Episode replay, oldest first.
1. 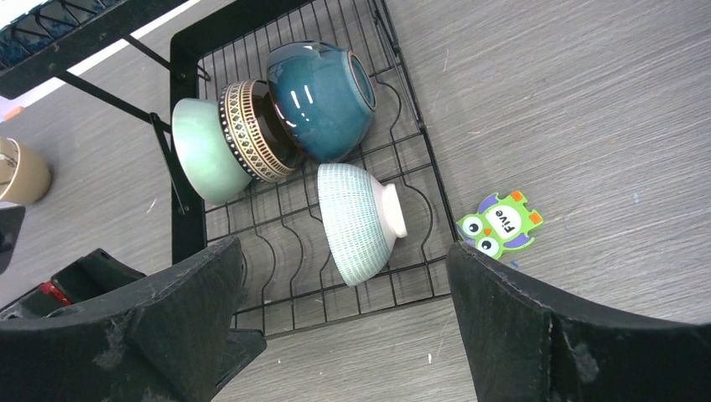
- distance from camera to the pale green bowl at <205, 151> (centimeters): 35.1
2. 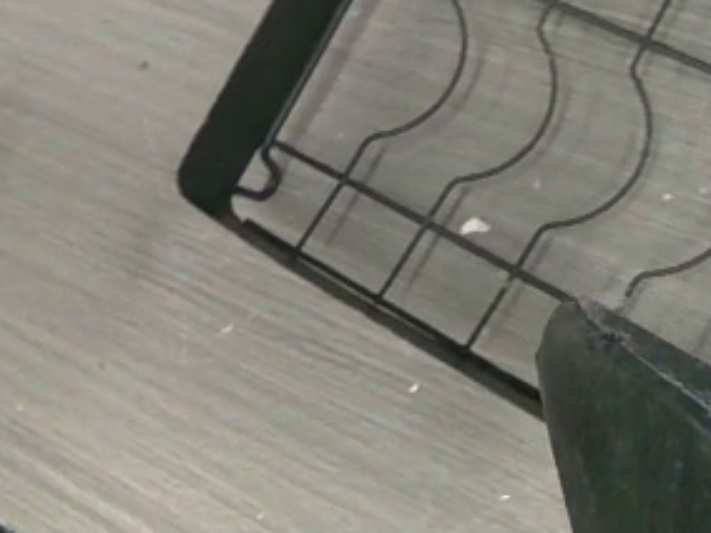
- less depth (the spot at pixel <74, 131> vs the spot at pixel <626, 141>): spot at pixel <626, 141>
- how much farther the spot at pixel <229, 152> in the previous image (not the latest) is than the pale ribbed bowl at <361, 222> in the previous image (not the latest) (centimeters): 8.5
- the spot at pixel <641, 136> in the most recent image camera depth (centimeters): 39.1
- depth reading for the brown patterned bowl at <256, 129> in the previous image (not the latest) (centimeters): 33.5
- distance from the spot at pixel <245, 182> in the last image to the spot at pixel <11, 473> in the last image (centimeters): 15.9
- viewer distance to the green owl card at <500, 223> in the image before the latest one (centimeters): 32.1
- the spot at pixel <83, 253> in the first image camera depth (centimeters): 53.3
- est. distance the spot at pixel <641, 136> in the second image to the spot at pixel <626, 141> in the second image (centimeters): 0.5
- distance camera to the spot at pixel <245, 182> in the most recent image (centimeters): 43.3
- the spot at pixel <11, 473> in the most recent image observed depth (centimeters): 45.4
